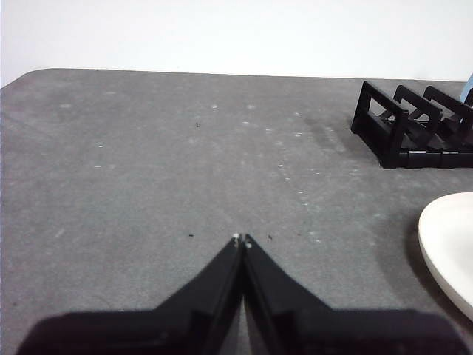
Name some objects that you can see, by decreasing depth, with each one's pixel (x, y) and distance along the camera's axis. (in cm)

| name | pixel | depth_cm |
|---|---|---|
| black dish rack | [434, 129] | 41.5 |
| white plate | [446, 225] | 32.1 |

